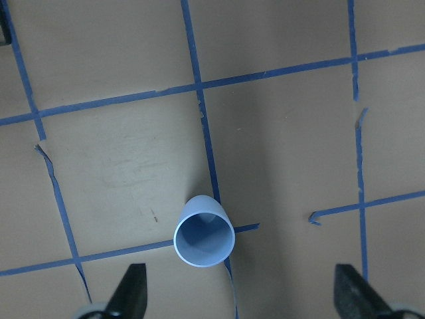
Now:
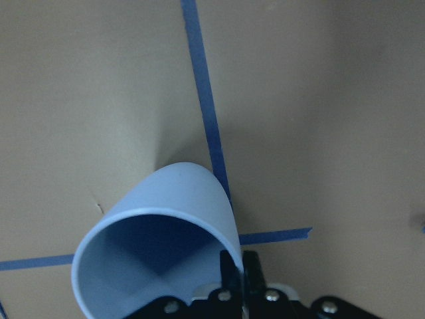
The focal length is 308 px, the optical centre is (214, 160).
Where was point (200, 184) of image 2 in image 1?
[213, 202]
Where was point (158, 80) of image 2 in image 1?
[190, 157]
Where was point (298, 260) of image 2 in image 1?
[254, 240]
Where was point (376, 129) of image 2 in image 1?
[283, 176]
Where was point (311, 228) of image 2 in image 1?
[259, 223]
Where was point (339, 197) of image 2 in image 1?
[271, 207]
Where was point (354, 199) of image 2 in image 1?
[277, 208]
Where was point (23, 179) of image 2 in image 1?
[116, 207]
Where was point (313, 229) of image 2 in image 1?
[260, 224]
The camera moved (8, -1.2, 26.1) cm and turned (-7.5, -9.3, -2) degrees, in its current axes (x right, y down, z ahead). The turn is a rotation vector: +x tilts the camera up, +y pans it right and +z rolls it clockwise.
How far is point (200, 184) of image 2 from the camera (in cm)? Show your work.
Same point in image 1: (213, 202)
Lens distortion: small
Corrected for the turn = (213, 202) rotated by (7.5, 9.3, 2) degrees = (262, 162)
Parallax in x = 262 − 200 = 62 px
Pixels from centre = 262 − 214 = 48 px
Depth = (focal length × move right − pixels from centre × move ahead) ÷ parallax = (308 × 8 − 48 × 26.1) ÷ 62 = (2464 − 1252.8) ÷ 62 = 1211.2 ÷ 62 = 19.5 cm
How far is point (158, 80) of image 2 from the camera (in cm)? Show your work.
Same point in image 1: (190, 157)
Lens distortion: small
Corrected for the turn = (190, 157) rotated by (7.5, 9.3, 2) degrees = (241, 116)
Parallax in x = 241 − 158 = 83 px
Pixels from centre = 241 − 214 = 27 px
Depth = (focal length × move right − pixels from centre × move ahead) ÷ parallax = (308 × 8 − 27 × 26.1) ÷ 83 = (2464 − 704.7) ÷ 83 = 1759.3 ÷ 83 = 21.2 cm
